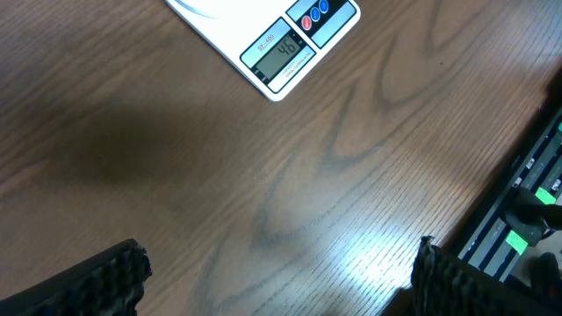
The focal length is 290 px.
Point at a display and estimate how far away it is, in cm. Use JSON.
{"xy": [285, 49], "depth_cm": 30.7}
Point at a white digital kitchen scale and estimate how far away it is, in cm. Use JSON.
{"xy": [274, 35], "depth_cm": 30.6}
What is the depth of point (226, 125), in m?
0.308
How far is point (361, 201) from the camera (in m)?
0.318
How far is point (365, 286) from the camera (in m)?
0.308
